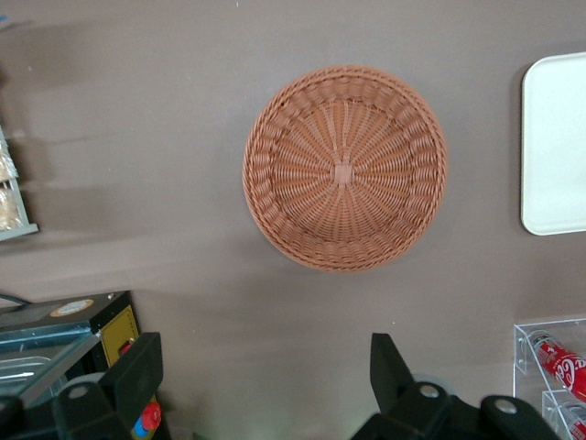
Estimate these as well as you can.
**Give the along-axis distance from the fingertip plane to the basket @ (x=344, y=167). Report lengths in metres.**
~0.402 meters

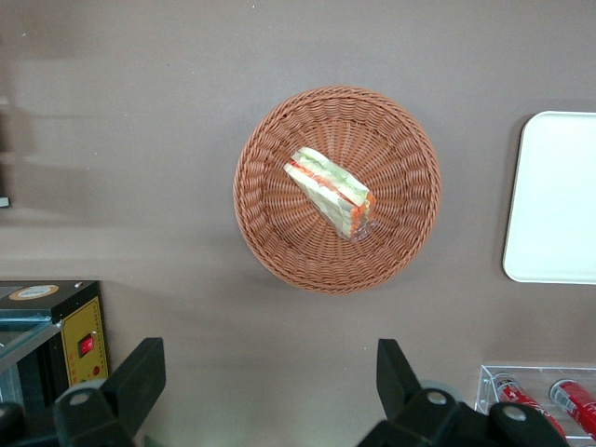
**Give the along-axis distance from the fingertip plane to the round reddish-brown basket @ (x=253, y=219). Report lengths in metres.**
~0.376 meters

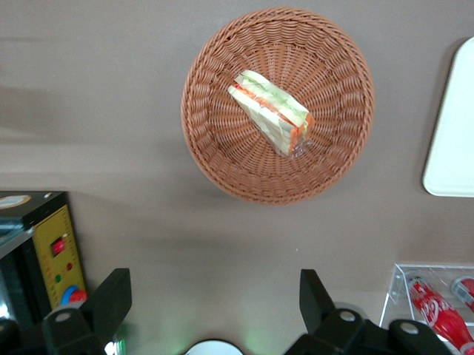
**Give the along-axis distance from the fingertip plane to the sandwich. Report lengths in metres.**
~0.246 meters

